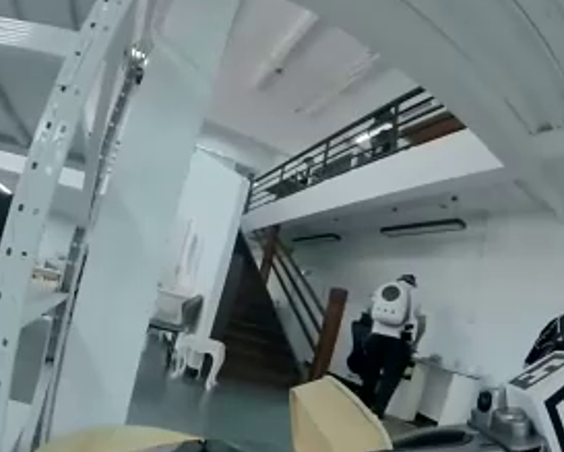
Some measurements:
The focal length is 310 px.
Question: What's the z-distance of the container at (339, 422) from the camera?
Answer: 25.1 cm

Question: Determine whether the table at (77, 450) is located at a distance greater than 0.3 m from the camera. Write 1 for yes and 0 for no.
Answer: 1

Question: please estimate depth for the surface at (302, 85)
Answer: 466.6 cm

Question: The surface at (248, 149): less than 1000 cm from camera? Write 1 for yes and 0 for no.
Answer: 1

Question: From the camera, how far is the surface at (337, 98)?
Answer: 472.1 cm

